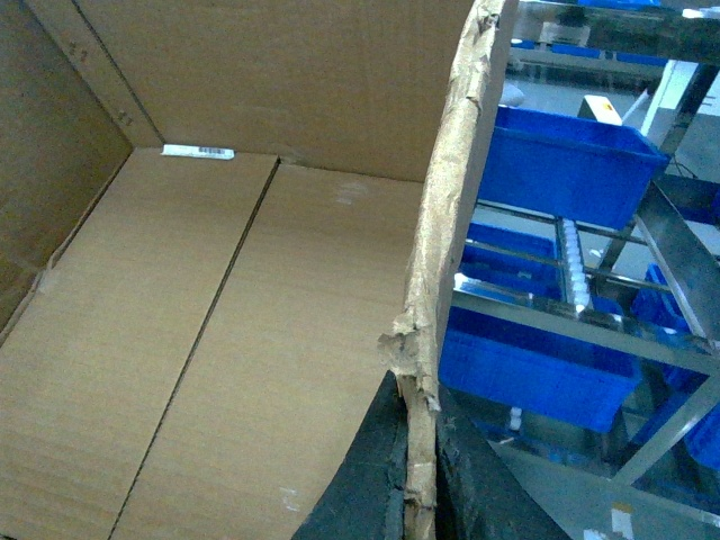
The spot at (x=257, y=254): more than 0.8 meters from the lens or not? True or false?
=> False.
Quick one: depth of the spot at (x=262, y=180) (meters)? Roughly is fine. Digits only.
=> 0.36
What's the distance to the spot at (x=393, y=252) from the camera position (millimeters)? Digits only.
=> 315
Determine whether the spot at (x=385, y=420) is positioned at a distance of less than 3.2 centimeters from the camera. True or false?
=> False.
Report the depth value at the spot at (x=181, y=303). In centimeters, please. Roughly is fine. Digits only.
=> 31
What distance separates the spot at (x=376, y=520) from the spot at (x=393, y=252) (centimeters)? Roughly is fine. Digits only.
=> 26
